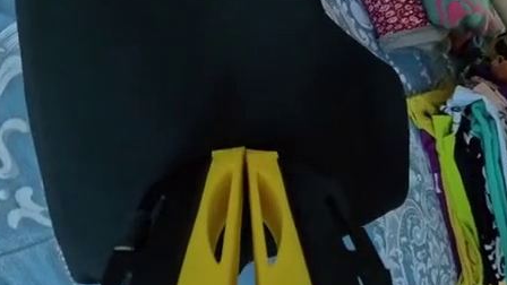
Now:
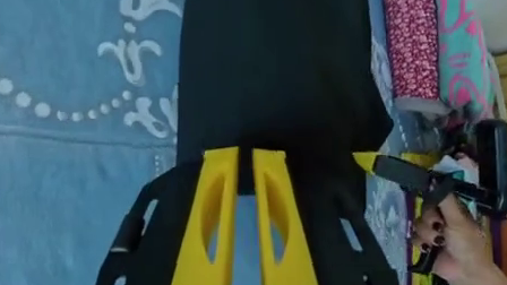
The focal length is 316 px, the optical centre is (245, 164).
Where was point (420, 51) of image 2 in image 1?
out of view
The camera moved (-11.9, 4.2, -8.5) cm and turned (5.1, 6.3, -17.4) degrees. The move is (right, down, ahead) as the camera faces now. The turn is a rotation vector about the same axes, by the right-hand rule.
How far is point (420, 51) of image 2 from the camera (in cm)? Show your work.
In image 1: out of view, so can't triangulate
Depth by eye ≈ 83.8 cm
